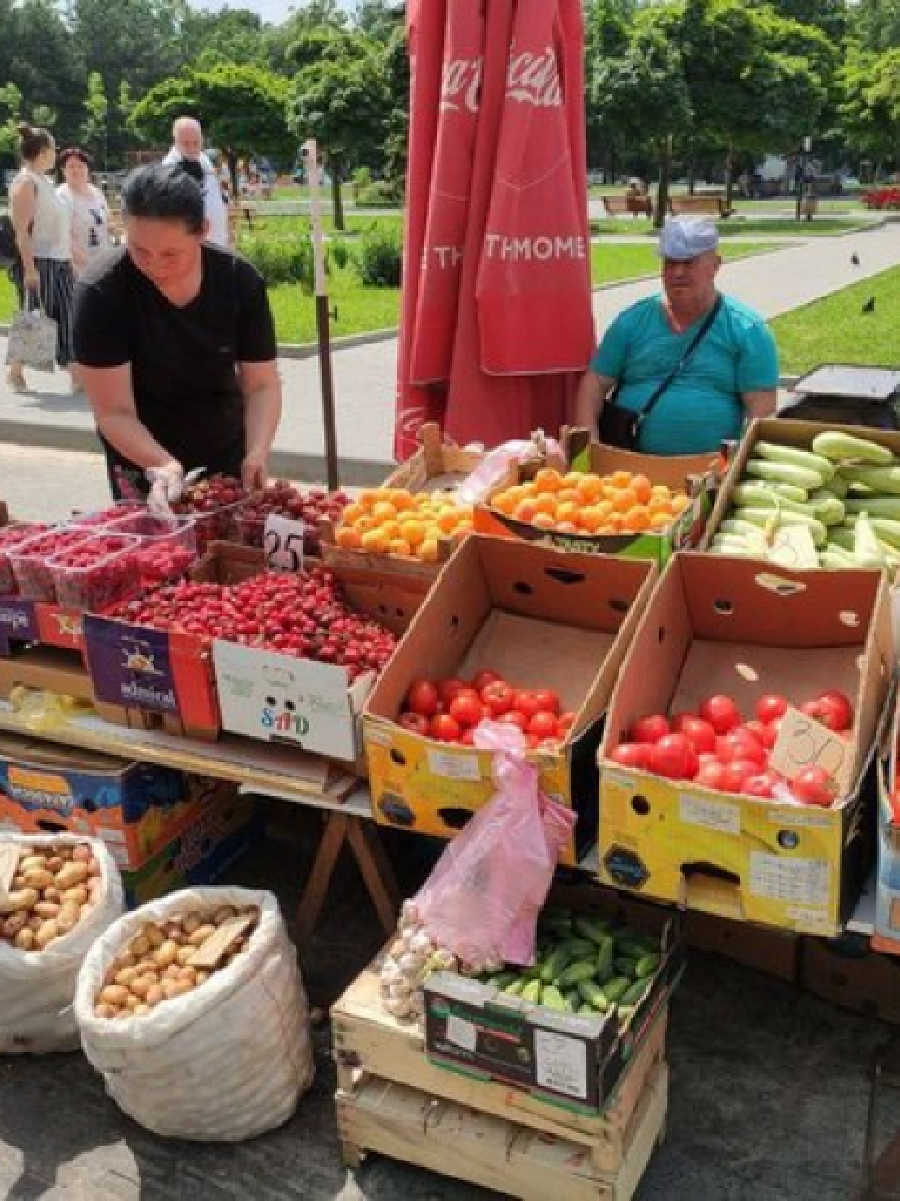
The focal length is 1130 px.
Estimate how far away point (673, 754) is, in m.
2.58
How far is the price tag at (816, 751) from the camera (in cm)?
258.2
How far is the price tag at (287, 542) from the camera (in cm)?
357.2
